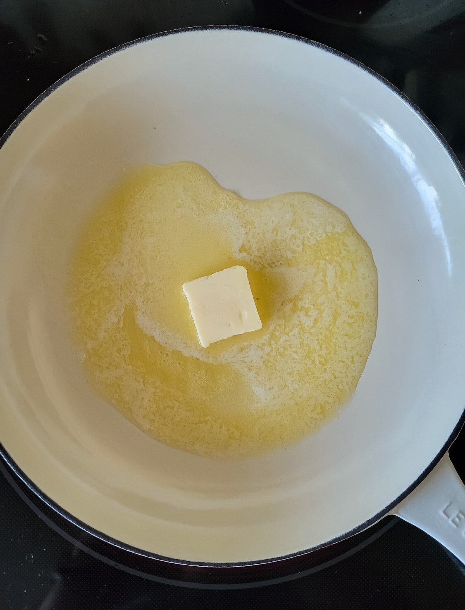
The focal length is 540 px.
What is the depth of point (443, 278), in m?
0.261
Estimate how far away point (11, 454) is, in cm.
24.1
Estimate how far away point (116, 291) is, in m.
0.270
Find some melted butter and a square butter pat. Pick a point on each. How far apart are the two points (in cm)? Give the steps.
Melted butter: at (239, 367), depth ≈ 27.2 cm
Square butter pat: at (222, 305), depth ≈ 25.8 cm
Gap across the image ≈ 3.2 cm
Depth gap = 27.2 - 25.8 = 1.4 cm
Total distance = √(gap across the image² + depth gap²) = √(3.2² + 1.4²) = 3.5 cm
